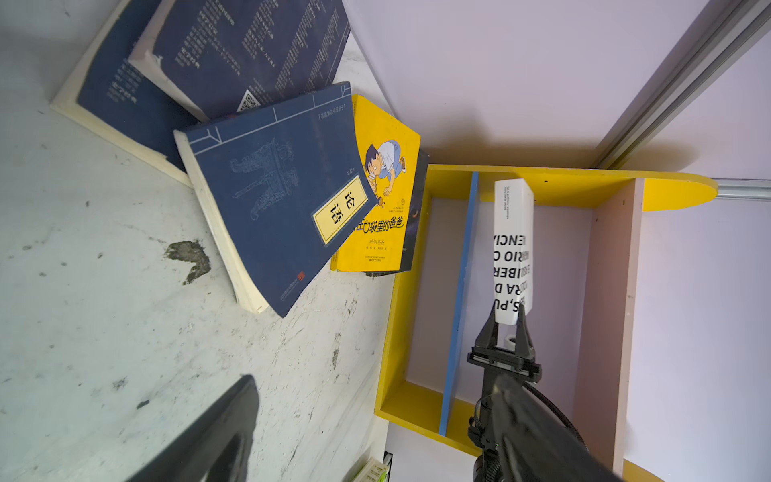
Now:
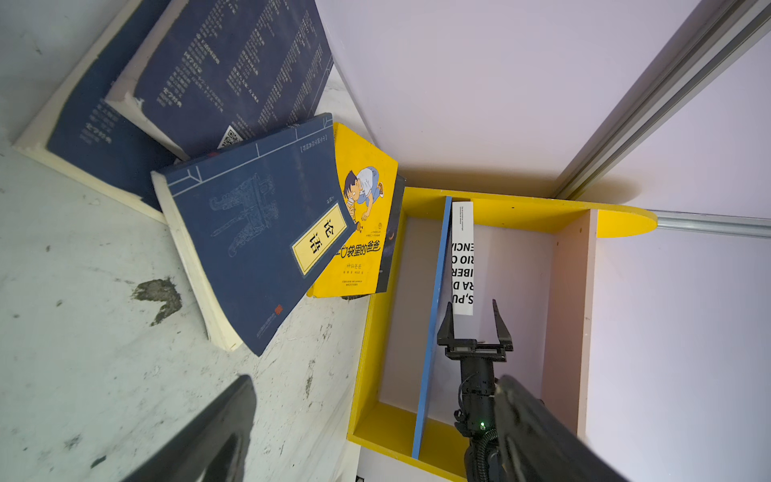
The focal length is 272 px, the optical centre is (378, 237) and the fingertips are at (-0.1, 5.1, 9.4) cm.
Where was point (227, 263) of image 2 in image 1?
[250, 226]
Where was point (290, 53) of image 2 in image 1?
[305, 17]
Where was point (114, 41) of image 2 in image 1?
[134, 1]
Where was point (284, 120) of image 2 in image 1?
[301, 87]
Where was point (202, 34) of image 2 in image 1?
out of view
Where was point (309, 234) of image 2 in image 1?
[329, 204]
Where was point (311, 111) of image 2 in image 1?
[329, 80]
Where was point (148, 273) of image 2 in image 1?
[178, 234]
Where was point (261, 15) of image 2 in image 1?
out of view
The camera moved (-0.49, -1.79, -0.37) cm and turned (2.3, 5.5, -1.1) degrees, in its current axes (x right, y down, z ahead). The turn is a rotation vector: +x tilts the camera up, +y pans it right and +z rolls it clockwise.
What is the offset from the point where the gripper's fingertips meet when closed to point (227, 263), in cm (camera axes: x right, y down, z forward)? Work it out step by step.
In image 1: (250, 226)
Lens distortion: small, but non-square pixels can throw off triangulation
Depth ≈ 17.8 cm
Right of the camera = (x − centre x) × depth ÷ focal length = (227 − 378) × 17.8 ÷ 272 = -9.9 cm
Down from the camera = (y − centre y) × depth ÷ focal length = (263 − 237) × 17.8 ÷ 272 = 1.7 cm
Offset = (right, down, depth) − fingertips = (-9.9, 1.7, 17.8) − (-0.1, 5.1, 9.4) = (-9.8, -3.4, 8.4) cm
Between the fingers? no
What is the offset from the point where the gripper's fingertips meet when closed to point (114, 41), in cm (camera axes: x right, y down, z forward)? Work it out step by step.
In image 1: (134, 1)
Lens distortion: small
Corrected for the turn = (134, 1) rotated by (-2.3, -5.5, 1.1) degrees = (98, -7)
Shift in y = -7 − 41 = -48 px
Pixels from centre = -7 − 237 = -244 px
Depth = (focal length × move down − pixels from centre × move ahead) ÷ shift = (272 × (-1.79) − (-244) × (-0.37)) ÷ (-48) = (-486.88 − 90.28) ÷ (-48) = -577.16 ÷ (-48) = 12.0 cm
Right of the camera ≈ -11.7 cm
Down from the camera ≈ -8.1 cm
Offset = (right, down, depth) − fingertips = (-11.7, -8.1, 12.0) − (-0.1, 5.1, 9.4) = (-11.6, -13.2, 2.6) cm
Between the fingers? no
